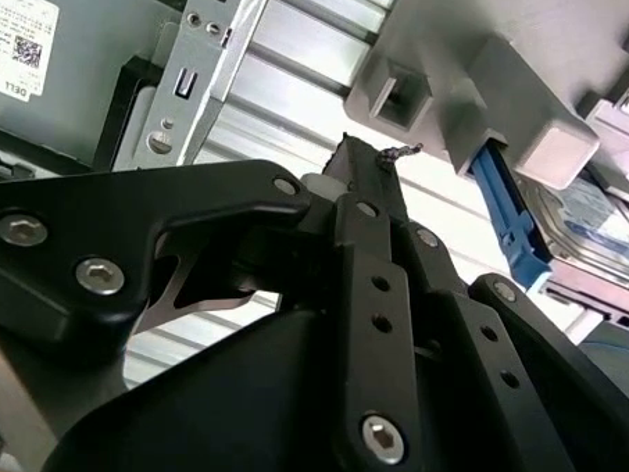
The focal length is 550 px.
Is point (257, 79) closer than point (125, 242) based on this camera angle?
No

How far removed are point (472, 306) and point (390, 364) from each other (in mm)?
31

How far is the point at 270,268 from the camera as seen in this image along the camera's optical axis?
0.363 ft

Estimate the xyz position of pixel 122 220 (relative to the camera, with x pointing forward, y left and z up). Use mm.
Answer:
(85, 29, 3)

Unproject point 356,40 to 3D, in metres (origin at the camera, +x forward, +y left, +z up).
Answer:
(0.348, -0.027, 0.126)

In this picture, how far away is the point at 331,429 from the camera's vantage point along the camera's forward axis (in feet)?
0.21

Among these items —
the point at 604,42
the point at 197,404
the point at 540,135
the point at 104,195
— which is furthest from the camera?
the point at 604,42

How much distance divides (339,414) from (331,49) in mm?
320

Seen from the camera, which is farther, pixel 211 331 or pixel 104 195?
pixel 211 331

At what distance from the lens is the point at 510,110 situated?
0.881 ft

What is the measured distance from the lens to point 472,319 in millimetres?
96

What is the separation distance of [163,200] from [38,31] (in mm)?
147

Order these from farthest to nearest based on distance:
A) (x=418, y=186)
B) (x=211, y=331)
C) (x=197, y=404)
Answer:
(x=211, y=331)
(x=418, y=186)
(x=197, y=404)

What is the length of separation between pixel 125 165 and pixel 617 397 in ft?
0.59

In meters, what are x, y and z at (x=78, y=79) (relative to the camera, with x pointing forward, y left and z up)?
(0.208, 0.090, 0.060)

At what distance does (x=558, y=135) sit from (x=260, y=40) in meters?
0.20

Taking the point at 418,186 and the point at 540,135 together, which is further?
the point at 418,186

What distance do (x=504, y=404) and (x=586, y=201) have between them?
0.921 ft

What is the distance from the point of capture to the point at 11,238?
0.07 metres

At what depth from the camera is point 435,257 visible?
0.394 ft

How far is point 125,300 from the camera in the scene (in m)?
0.07

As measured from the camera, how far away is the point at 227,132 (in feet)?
1.28

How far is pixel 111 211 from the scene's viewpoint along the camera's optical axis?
85 millimetres
